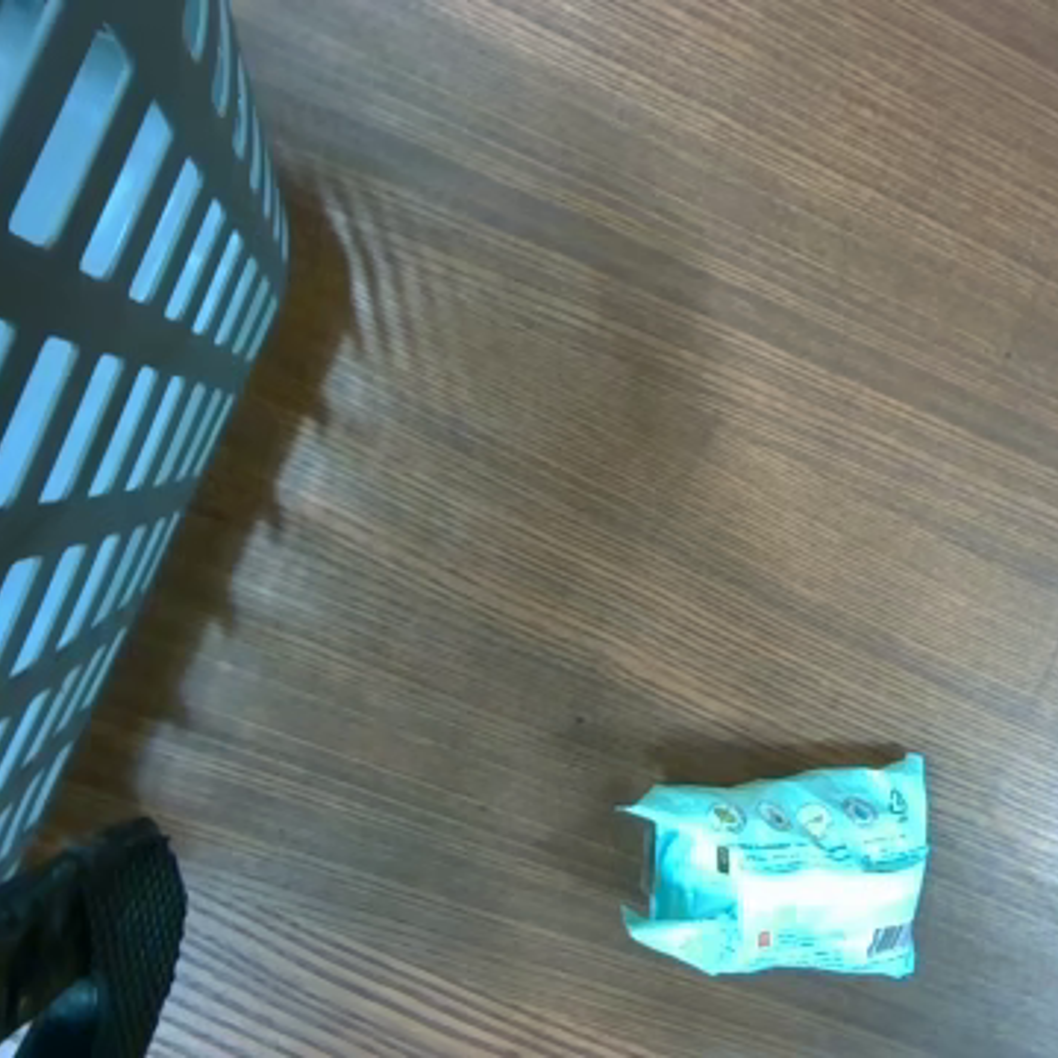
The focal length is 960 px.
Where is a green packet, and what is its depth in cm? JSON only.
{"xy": [783, 880], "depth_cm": 31.4}
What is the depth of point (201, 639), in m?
0.319
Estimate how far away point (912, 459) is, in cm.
35.7
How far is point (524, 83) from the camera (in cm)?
32.9
